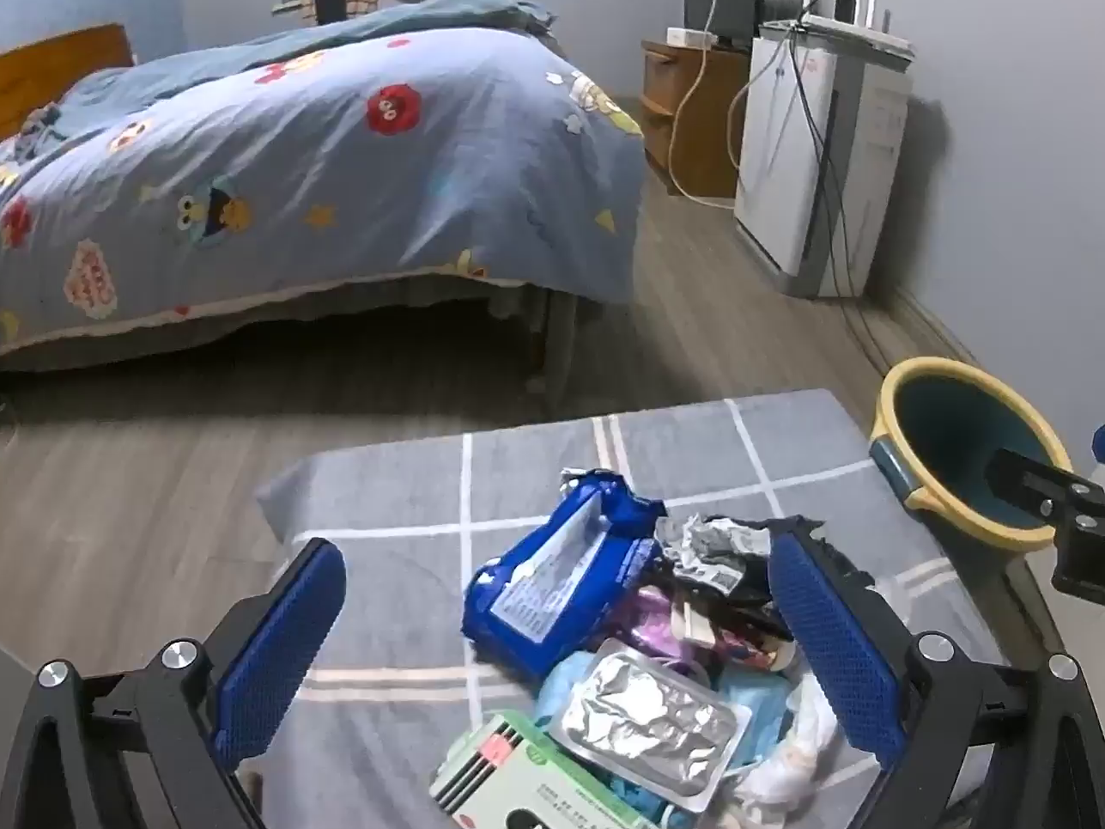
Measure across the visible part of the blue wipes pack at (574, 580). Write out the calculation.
Physical size ≈ 6.9 cm
Endpoints: (530, 533), (606, 614)
Apparent size = sqrt((606 - 530)^2 + (614 - 533)^2) = 111 px
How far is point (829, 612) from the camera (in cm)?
7.9
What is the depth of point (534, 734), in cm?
23.5
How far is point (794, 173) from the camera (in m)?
1.002
